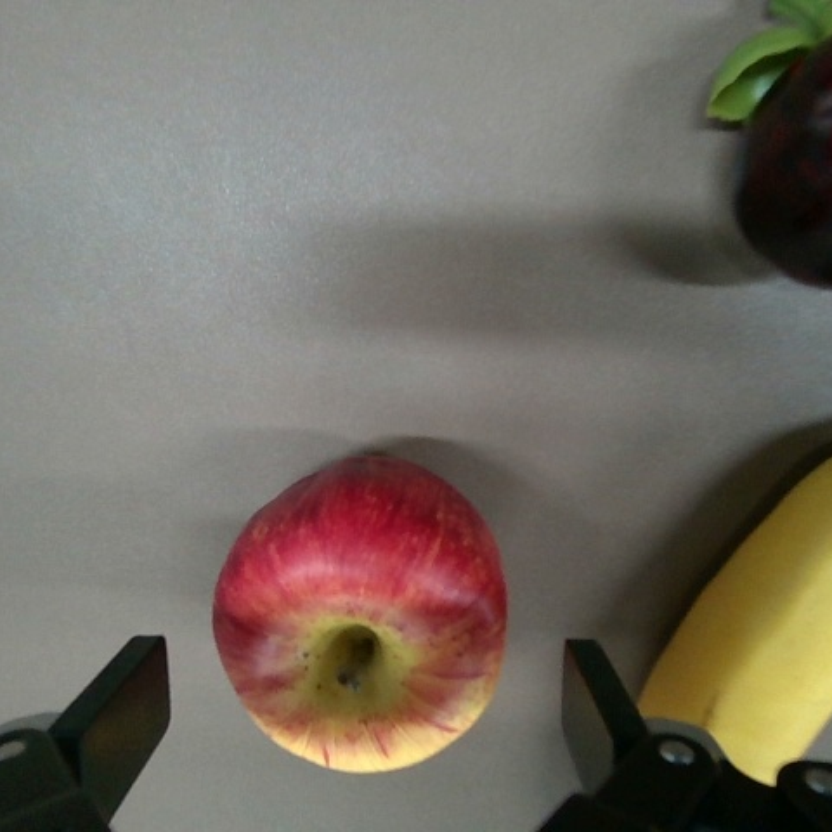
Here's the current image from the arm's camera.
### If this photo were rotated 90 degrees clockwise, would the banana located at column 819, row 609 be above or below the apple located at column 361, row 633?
Below

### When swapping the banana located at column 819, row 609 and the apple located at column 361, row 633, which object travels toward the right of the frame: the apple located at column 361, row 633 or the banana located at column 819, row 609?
The apple

